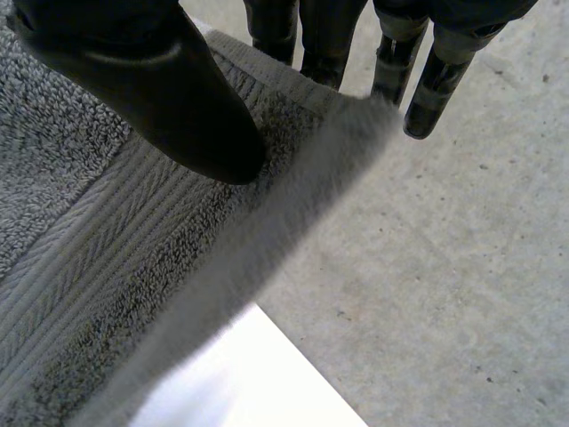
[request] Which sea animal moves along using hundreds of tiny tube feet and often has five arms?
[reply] A starfish
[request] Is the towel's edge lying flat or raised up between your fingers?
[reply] The towel's edge is raised up between your fingers.
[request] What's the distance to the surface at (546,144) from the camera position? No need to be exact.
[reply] About 522 millimeters.
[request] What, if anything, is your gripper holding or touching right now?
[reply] My gripper is holding the edge of a grey towel.
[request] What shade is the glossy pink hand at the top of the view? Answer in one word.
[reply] Black
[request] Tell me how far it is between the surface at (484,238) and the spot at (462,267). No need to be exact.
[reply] About 56 millimeters.
